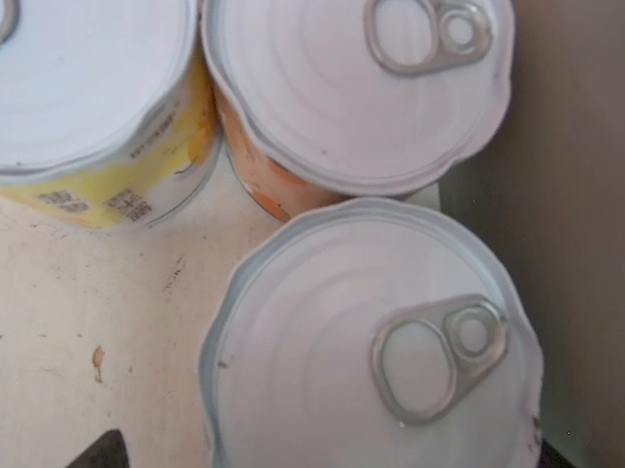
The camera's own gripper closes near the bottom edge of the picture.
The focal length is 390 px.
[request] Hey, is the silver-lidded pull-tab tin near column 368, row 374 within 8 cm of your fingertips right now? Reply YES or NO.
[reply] YES
